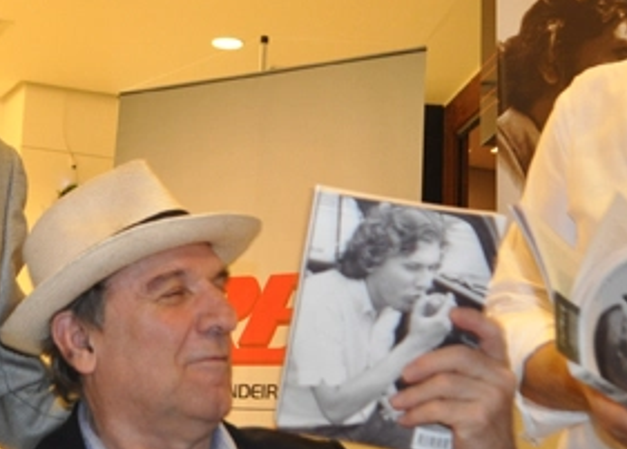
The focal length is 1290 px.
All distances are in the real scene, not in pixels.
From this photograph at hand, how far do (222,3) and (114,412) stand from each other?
6245 mm

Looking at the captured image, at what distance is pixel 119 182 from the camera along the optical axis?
229 cm

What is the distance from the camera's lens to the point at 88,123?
10543mm

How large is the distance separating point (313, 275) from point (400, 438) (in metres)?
0.25

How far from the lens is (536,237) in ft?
4.92

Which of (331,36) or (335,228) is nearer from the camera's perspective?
(335,228)

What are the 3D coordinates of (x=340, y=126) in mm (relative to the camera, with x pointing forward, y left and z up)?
(4887, -99, 372)

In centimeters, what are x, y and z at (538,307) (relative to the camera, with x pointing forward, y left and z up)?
(199, -34, -13)

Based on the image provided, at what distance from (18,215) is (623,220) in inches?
51.8

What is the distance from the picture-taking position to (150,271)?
219cm

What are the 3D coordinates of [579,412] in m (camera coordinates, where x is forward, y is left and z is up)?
(1.85, -0.37, -0.26)

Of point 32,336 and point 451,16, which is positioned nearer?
point 32,336

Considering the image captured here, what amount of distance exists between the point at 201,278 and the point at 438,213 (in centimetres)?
69

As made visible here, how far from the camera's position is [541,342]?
6.17 feet

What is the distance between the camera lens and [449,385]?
1656mm

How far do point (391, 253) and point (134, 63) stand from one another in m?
8.25

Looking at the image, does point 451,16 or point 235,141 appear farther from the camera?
point 451,16

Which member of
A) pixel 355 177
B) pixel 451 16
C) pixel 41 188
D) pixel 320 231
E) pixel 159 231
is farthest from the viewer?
pixel 41 188

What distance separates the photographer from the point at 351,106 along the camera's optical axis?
4.87 m

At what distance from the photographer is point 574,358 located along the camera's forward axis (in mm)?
1470

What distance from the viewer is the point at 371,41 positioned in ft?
29.0

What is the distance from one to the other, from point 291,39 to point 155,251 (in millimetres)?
6756

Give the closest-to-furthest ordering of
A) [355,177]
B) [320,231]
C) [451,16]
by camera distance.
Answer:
1. [320,231]
2. [355,177]
3. [451,16]
